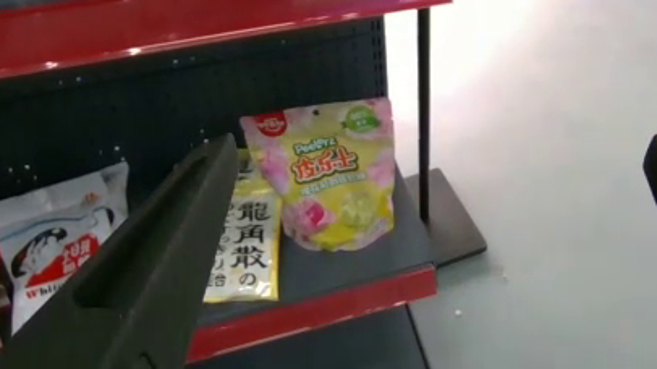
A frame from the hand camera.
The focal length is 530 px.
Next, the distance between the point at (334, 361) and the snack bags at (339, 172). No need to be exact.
530 mm
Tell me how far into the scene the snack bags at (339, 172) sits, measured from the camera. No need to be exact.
650 mm
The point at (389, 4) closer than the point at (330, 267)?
yep
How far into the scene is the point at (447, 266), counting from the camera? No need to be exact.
1284 mm
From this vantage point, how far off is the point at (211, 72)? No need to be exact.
781 mm
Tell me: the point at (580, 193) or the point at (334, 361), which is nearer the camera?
the point at (334, 361)
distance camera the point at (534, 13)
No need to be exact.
2004 mm
